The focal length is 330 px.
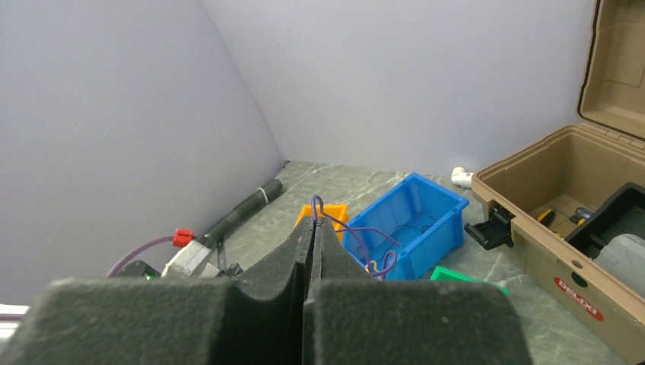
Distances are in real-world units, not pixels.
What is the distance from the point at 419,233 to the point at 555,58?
0.426 meters

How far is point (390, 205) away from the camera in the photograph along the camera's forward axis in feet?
2.425

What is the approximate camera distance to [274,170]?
119.6cm

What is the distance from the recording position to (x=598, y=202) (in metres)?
0.619

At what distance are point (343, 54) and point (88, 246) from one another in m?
0.743

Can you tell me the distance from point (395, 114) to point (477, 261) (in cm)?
39.4

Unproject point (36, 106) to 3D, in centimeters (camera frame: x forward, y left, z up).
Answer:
(64.8, 58.1, 14.9)

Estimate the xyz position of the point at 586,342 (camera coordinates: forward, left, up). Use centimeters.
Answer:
(50.1, -39.6, -24.8)

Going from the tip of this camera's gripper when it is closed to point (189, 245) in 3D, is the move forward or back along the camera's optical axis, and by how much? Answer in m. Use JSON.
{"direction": "forward", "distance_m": 0.190}

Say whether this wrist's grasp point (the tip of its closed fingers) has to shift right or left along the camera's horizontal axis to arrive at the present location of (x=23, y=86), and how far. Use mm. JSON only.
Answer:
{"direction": "left", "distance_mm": 583}

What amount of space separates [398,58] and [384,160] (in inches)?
12.31

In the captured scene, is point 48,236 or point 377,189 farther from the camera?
point 377,189

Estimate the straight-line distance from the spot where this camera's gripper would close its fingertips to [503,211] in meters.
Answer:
0.484

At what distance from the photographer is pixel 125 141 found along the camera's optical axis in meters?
0.784

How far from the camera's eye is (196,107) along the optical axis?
0.925m

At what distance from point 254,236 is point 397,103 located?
0.533 meters

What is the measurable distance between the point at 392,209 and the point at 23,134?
764 millimetres

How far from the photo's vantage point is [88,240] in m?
0.746

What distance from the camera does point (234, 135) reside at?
103.8 cm

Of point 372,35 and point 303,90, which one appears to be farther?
point 303,90

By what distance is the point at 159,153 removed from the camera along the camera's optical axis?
2.802ft

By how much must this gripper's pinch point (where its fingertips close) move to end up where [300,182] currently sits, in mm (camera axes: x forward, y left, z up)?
(918, 83, 15)

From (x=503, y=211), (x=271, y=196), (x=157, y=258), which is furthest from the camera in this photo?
(x=271, y=196)

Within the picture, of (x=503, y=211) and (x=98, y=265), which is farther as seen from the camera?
(x=98, y=265)

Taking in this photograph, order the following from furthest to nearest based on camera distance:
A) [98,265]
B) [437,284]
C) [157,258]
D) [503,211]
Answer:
[157,258]
[98,265]
[503,211]
[437,284]

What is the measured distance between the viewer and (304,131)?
1.057 meters

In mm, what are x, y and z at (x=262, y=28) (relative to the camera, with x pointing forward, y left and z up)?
(868, 173, 403)
